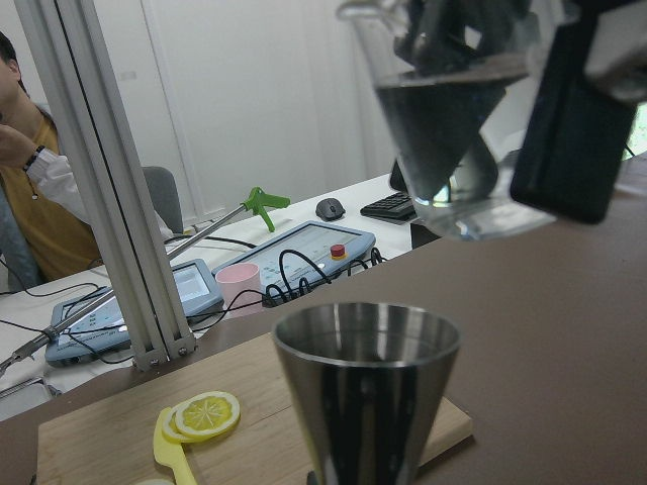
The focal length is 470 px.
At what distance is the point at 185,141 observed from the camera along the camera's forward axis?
2430 mm

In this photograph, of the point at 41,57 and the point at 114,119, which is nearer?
the point at 41,57

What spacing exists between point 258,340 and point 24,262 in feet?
2.889

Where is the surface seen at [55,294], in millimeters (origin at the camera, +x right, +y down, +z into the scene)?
(-595, 109, 1038)

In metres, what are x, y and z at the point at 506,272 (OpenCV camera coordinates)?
(0.246, 0.037, 0.632)

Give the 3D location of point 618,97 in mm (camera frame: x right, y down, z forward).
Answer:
(80, -40, 127)

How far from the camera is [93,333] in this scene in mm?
785

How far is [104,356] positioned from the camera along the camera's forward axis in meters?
0.760

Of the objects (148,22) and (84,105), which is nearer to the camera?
(84,105)

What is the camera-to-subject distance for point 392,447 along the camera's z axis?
127mm

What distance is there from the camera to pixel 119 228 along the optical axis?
0.478 m

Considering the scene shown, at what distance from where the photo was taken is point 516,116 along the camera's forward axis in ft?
0.447

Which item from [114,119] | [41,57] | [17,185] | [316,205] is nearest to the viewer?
[41,57]

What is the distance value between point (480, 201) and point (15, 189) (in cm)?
123.9

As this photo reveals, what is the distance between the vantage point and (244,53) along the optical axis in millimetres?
2467

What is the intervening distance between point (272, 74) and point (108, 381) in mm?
2322

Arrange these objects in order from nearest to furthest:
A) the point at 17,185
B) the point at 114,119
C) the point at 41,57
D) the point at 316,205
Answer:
the point at 41,57 → the point at 114,119 → the point at 17,185 → the point at 316,205

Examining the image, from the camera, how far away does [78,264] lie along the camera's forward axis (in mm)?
1183

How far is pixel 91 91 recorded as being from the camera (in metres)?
0.435

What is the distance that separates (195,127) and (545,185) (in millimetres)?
2496

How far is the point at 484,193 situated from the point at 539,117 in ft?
0.090

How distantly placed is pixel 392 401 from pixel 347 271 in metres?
0.760

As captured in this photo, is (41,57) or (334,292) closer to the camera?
(41,57)
